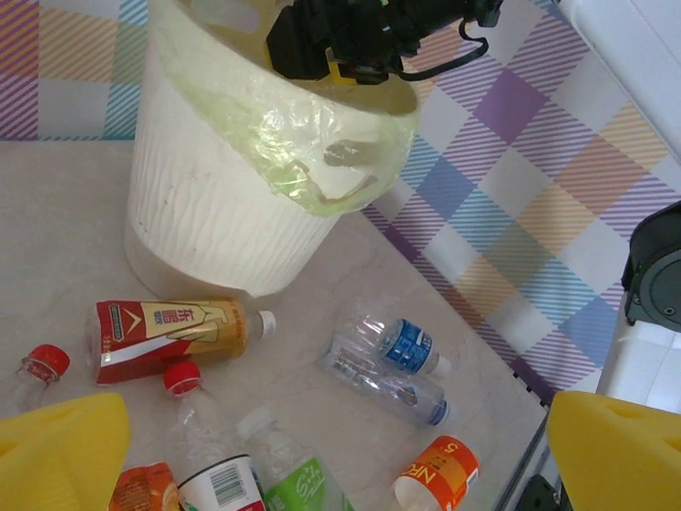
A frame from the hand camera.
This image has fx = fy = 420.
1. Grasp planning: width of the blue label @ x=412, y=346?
47 mm
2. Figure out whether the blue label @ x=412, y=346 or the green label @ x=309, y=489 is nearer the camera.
the green label
